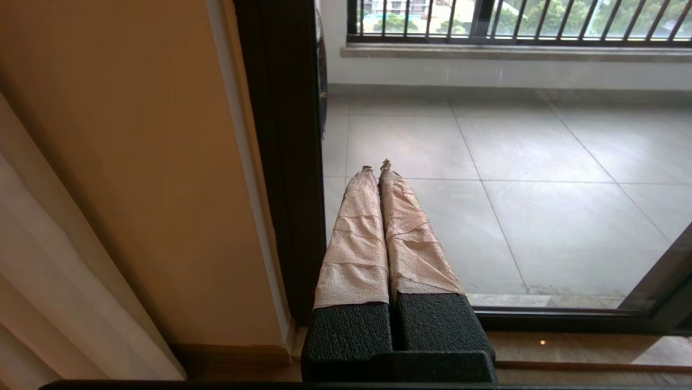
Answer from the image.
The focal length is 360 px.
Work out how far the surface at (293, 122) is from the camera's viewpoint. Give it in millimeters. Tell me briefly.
About 476 millimetres.
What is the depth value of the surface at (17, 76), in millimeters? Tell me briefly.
Roughly 302 millimetres.
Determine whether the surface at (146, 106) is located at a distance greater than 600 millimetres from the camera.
no
